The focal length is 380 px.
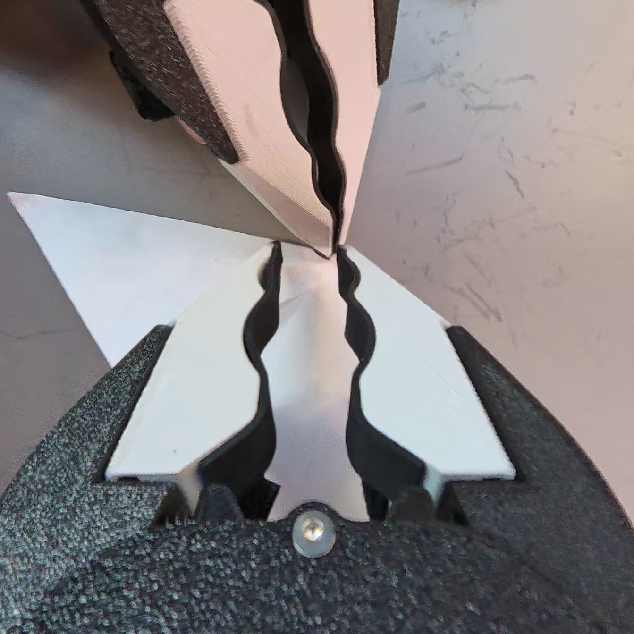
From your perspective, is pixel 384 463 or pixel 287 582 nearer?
pixel 287 582

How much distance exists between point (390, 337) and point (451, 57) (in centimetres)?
15.9

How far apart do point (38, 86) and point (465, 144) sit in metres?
0.196

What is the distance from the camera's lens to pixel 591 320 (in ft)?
0.572

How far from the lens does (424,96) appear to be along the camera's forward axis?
0.172 meters

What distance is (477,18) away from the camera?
175 mm

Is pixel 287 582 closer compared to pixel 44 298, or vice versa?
pixel 287 582

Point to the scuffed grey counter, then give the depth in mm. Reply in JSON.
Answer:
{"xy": [546, 180], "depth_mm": 175}

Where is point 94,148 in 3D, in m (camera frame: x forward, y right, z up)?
(0.163, -0.099, 0.075)

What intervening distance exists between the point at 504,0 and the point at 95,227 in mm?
221

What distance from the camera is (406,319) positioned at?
99mm

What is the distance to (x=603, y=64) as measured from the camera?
17.8 cm

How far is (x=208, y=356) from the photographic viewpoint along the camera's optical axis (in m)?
0.087

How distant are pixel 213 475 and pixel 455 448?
42 millimetres

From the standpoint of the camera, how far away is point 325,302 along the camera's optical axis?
0.551 ft

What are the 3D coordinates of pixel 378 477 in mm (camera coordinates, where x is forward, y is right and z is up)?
(75, 12, -30)

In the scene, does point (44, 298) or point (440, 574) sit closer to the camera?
point (440, 574)

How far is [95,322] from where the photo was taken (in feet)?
0.530
